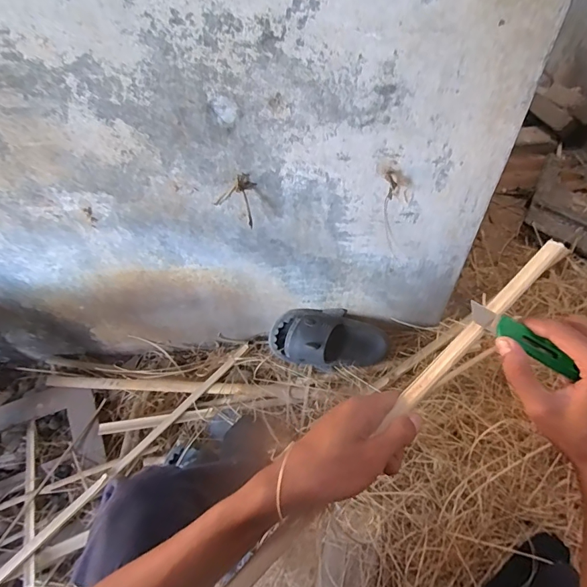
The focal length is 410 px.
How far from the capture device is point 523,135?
1.43 meters

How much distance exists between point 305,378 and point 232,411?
0.613ft

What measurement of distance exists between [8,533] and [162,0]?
102.3 centimetres

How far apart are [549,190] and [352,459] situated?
1.29m

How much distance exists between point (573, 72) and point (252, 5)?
4.878ft

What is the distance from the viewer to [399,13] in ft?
1.58

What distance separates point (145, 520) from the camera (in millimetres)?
411

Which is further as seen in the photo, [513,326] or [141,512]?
[141,512]

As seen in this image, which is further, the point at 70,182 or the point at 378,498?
the point at 378,498

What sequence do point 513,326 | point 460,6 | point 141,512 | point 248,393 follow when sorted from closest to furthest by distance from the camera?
point 513,326, point 141,512, point 460,6, point 248,393

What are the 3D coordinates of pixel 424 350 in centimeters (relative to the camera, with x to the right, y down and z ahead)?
(31.4, 13.6, 99.3)

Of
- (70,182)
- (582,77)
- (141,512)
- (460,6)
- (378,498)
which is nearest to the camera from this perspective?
(141,512)

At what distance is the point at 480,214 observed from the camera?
73.9cm

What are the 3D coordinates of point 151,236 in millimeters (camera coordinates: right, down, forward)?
(-263, -106, 769)

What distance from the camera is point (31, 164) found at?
633 millimetres

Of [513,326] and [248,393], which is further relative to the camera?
[248,393]

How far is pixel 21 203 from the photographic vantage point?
2.295 ft

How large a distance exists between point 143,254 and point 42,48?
0.38 metres

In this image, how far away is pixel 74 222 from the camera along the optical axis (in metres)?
0.74

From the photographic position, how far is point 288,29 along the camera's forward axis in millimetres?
493

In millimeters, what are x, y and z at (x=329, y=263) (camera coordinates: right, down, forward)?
(73, -61, 848)

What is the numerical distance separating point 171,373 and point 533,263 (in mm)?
886

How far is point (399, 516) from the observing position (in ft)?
2.58
